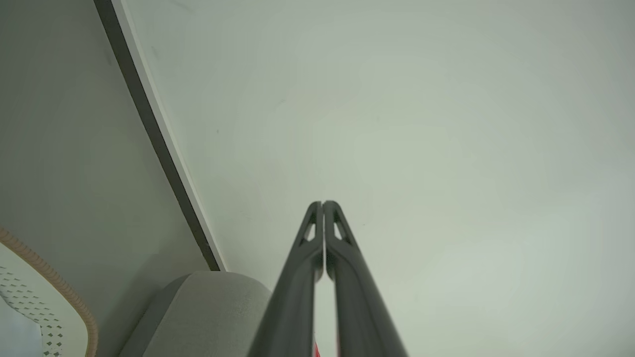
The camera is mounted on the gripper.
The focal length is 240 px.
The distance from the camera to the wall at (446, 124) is 60.4 centimeters.
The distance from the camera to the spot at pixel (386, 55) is 52.8 centimeters.
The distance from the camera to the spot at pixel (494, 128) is 60.3 centimeters.
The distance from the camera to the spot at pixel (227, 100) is 59.9 centimeters.
